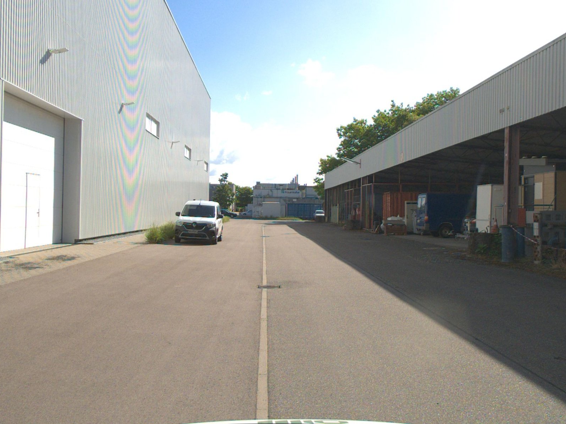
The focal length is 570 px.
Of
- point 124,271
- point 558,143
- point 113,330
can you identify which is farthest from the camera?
point 558,143

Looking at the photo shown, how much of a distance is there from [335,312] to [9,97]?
12.5m

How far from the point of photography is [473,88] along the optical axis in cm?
2057

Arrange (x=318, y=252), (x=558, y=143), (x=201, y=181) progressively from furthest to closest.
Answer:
(x=201, y=181) → (x=558, y=143) → (x=318, y=252)

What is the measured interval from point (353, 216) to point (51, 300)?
43321 mm

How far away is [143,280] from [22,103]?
28.1 ft

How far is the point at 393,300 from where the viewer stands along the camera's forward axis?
9.75 meters

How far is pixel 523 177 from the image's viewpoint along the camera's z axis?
21242 millimetres

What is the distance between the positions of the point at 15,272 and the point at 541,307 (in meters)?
10.2

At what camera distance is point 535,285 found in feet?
37.2

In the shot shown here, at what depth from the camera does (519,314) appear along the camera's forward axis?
325 inches

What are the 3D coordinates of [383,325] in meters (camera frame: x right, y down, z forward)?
(1.36, 1.47, 7.78)

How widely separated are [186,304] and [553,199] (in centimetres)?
1446

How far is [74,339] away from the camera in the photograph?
256 inches

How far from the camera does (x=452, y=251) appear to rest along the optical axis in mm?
20094

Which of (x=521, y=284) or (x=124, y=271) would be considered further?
(x=124, y=271)

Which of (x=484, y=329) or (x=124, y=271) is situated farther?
(x=124, y=271)

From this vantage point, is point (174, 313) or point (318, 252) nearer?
point (174, 313)

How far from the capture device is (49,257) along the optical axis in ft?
51.4

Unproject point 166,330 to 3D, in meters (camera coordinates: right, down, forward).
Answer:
(-1.46, 1.42, 7.19)

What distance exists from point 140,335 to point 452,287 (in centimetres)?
653

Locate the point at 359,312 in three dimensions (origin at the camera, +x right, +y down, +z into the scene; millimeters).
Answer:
(1155, 1450, 8689)

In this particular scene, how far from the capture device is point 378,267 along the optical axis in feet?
49.2
